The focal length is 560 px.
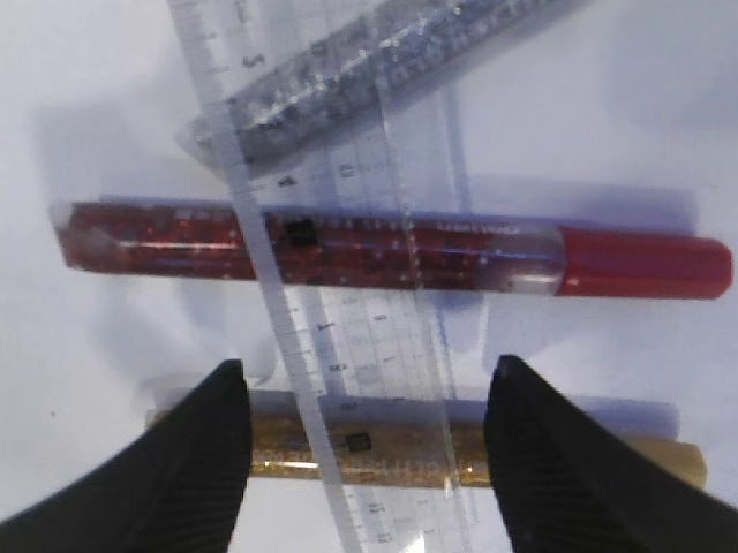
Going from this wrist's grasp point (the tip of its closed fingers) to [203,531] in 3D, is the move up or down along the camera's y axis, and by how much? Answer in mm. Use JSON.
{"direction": "down", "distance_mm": 18}

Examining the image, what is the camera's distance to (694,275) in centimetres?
11.0

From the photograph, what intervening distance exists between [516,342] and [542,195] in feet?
0.117

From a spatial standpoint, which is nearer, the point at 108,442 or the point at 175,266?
the point at 175,266

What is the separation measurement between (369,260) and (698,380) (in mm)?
86

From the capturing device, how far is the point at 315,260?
4.24 inches

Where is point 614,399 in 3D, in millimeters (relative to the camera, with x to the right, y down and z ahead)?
(58, 35, 136)

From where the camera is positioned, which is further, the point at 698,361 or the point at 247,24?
the point at 698,361

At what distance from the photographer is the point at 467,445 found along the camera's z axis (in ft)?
0.434

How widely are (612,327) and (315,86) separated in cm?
8.4

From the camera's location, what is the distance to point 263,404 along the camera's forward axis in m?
0.136

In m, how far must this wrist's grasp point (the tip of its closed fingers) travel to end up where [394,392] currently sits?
0.017

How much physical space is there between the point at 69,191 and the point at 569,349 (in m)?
0.114

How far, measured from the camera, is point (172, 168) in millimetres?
115

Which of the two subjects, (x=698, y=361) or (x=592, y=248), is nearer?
(x=592, y=248)

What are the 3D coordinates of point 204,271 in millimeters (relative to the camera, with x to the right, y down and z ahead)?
(-33, 3, 111)

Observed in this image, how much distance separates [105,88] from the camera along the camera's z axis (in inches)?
4.27

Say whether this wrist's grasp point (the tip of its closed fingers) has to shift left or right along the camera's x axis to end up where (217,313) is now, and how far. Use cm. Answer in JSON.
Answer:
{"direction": "left", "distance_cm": 3.4}

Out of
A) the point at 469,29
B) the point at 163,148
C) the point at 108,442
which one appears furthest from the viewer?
the point at 108,442

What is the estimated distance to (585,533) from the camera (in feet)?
0.237

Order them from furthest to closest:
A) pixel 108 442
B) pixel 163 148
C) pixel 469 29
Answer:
pixel 108 442, pixel 163 148, pixel 469 29

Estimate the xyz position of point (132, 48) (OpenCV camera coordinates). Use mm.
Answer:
(-44, -38, 106)

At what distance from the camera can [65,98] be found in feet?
0.360

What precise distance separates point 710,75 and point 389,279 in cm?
7.0

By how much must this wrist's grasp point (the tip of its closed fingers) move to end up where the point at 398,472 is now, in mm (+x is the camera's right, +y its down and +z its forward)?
(7, 25, 10)

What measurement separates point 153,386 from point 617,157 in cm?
11.6

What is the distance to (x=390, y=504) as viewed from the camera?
148mm
